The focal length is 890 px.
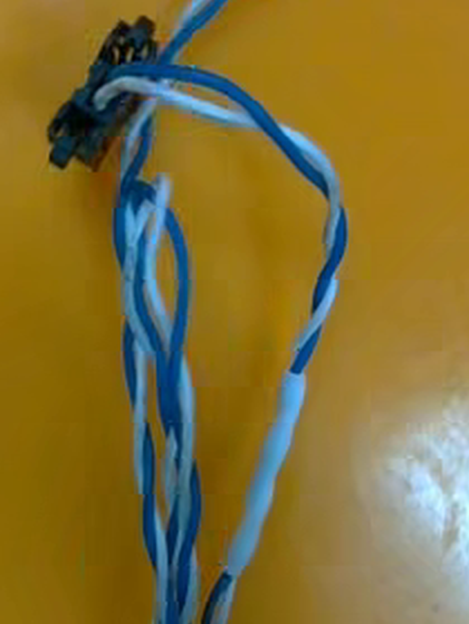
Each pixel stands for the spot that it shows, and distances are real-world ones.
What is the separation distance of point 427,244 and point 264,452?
3.2 cm

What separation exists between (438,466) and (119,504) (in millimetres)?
41

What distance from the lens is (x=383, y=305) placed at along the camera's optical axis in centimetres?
11.1

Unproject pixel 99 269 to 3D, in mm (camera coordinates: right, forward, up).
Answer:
(-16, 106, 5)

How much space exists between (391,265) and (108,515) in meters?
0.047

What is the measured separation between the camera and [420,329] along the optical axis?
4.39 inches

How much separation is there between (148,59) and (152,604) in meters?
0.067

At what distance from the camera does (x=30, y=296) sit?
4.13 inches

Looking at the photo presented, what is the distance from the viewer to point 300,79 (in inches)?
4.19

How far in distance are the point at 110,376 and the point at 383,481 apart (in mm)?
37

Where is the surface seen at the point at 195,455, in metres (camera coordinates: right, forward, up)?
(-0.005, 0.110, -0.018)

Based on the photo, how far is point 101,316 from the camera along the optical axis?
107 mm

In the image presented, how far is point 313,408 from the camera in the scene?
11.1cm

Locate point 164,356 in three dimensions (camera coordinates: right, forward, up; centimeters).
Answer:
(-0.9, 10.8, -0.6)

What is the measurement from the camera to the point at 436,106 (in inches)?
4.29

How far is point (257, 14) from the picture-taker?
105mm

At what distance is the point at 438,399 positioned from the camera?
0.370ft

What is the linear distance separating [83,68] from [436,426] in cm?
6.1
